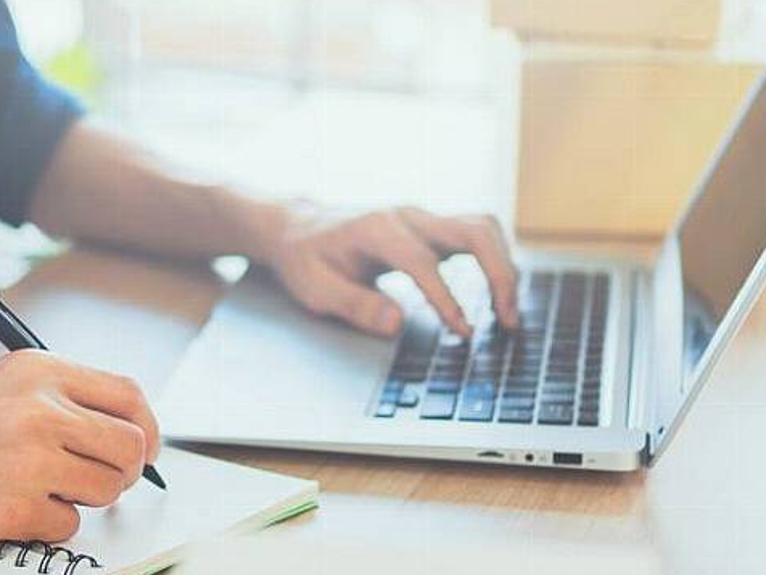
Q1. From where this photo was taken, how far away is the box on desk near (628, 139)? Reply in plain English.
A1. It's 1.56 meters away.

